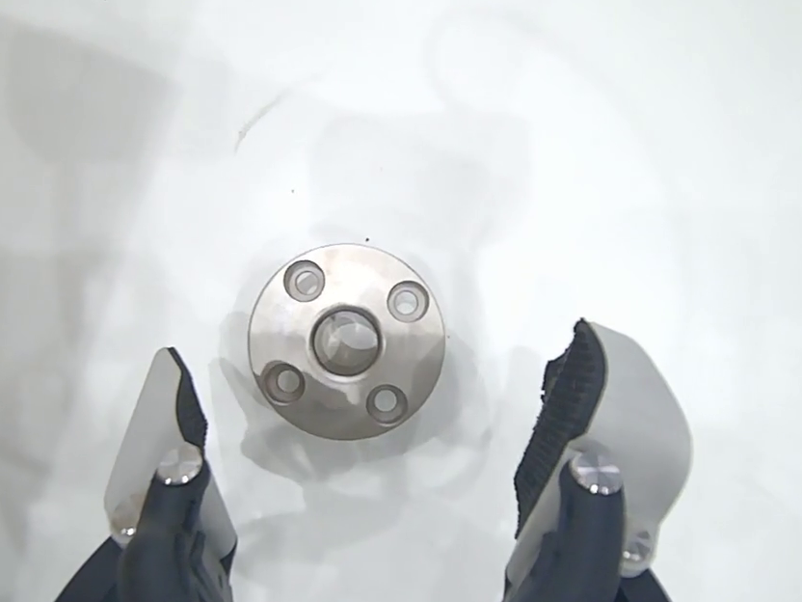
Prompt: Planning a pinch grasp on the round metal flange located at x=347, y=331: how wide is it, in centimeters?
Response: 5 cm

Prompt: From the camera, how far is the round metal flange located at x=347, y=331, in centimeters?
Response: 13 cm

